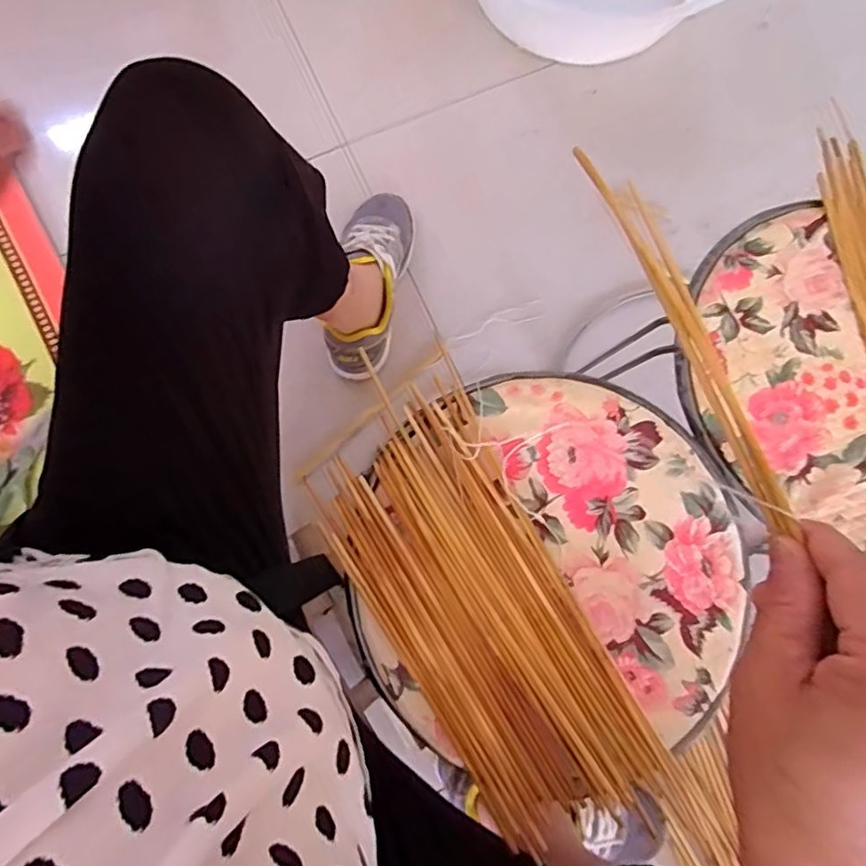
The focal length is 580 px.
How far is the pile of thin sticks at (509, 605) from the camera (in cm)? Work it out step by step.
Edge pixels: (360, 347), (612, 807)
Physical size ≈ 36.7 cm
Apparent size = √((612 − 360)² + (807 − 347)²) = 525 px
Depth = focal length × physical size ÷ apparent size = 580 × 36.7 ÷ 525 = 40.5 cm
